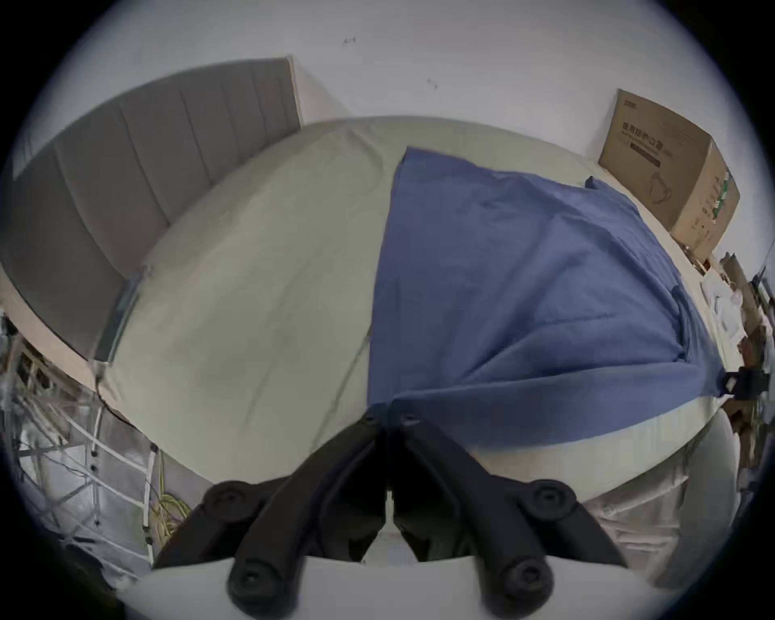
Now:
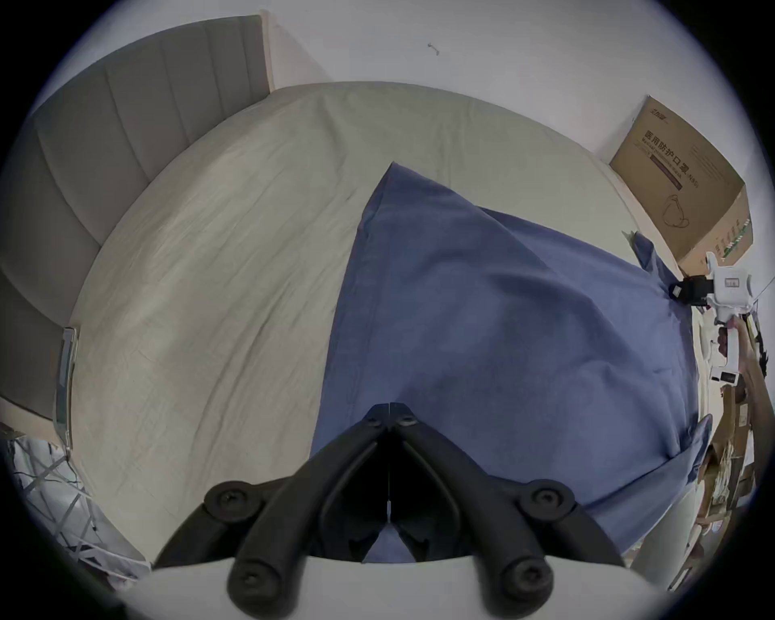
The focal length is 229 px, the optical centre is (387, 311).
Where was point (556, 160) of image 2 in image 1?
[541, 158]
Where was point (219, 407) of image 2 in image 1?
[318, 270]
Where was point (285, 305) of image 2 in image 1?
[366, 221]
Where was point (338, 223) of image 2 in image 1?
[391, 188]
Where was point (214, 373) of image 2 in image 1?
[314, 255]
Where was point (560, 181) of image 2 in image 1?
[542, 170]
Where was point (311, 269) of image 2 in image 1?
[380, 206]
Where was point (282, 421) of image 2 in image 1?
[370, 271]
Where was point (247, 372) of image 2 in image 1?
[342, 250]
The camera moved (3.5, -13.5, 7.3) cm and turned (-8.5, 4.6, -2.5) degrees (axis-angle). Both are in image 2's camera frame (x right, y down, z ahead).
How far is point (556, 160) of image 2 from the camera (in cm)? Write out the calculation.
In image 1: (541, 158)
Lens distortion: too large to triangulate
Depth by eye ≈ 35.1 cm
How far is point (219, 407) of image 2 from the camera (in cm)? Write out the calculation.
In image 1: (318, 270)
Lens distortion: too large to triangulate
Depth by eye ≈ 11.9 cm
